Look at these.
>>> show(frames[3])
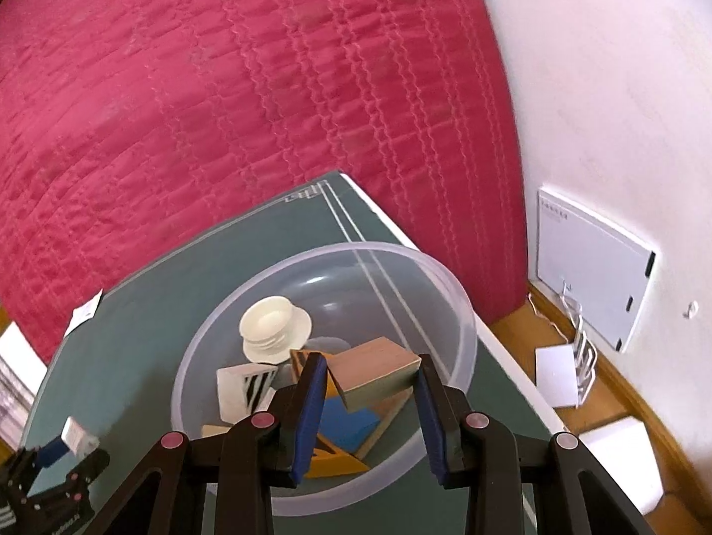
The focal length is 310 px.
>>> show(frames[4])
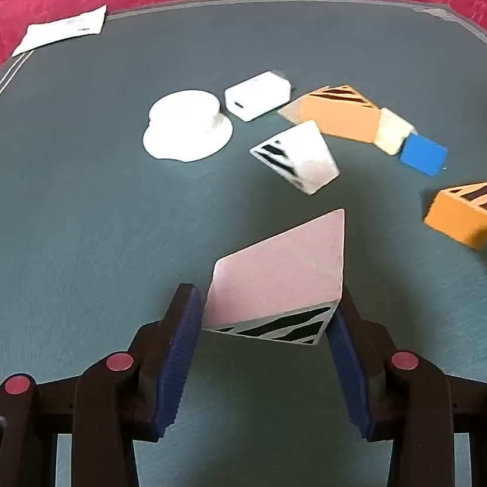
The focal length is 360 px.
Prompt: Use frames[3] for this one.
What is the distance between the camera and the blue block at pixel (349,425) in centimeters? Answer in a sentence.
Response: The blue block at pixel (349,425) sits 14.6 cm from the camera.

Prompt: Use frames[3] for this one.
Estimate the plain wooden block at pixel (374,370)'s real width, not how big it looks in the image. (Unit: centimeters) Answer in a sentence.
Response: To grasp the plain wooden block at pixel (374,370), the gripper must open about 3.2 cm.

